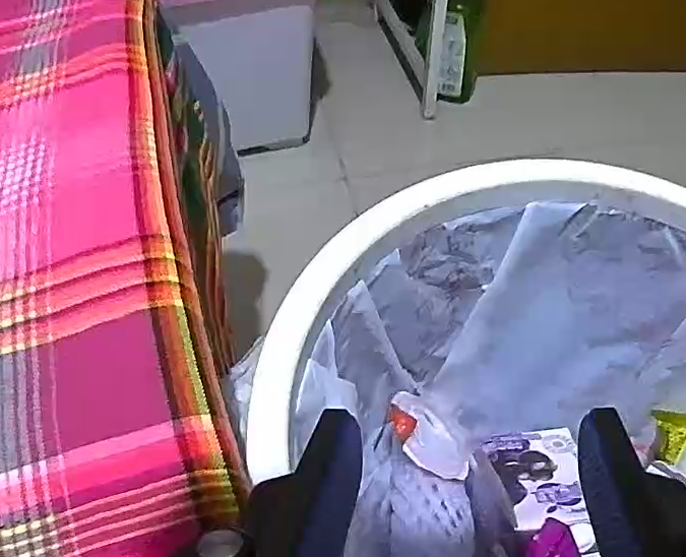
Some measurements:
In terms of distance from the camera, does the spot at pixel <633, 7> exceed the spot at pixel <307, 292>?
a: No b: Yes
Answer:
b: Yes
Please tell me the depth of the spot at pixel <507, 50> as seen from the camera.
a: 2430 mm b: 1123 mm
Answer:
b: 1123 mm
Estimate the distance from the camera to the spot at pixel <673, 256>.
a: 744 mm b: 433 mm c: 253 mm d: 1276 mm
Answer:
c: 253 mm
Of the spot at pixel <447, 12> and the spot at pixel <520, 275>, which lies nearer to the camera?
a: the spot at pixel <520, 275> b: the spot at pixel <447, 12>
Answer:
a: the spot at pixel <520, 275>
Now find how far the spot at pixel <673, 256> is from the spot at pixel <470, 14>.
a: 1810 mm b: 3756 mm c: 421 mm d: 873 mm
Answer:
d: 873 mm
Guess how far the spot at pixel <470, 14> is from the lens.
a: 344 mm b: 586 mm c: 999 mm
Answer:
c: 999 mm
how far apart the spot at pixel <307, 292> and the spot at pixel <447, 12>
a: 905 mm b: 446 mm c: 1836 mm
Answer:
a: 905 mm
